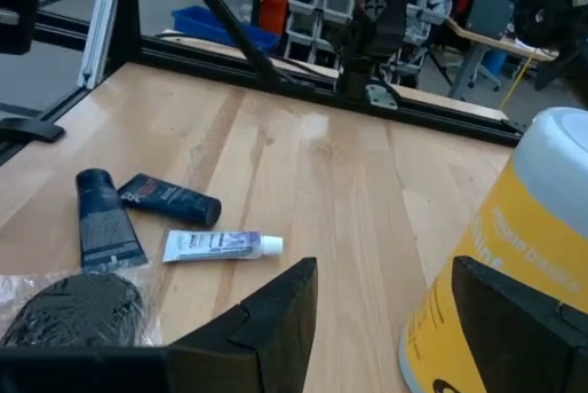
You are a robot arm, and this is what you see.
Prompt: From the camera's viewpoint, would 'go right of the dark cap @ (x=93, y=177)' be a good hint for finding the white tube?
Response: Yes

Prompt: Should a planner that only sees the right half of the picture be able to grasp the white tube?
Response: No

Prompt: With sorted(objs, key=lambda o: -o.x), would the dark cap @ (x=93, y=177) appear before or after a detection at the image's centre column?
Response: After

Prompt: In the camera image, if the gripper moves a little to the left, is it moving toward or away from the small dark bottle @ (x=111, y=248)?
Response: Toward

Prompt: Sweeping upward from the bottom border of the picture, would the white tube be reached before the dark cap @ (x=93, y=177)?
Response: Yes

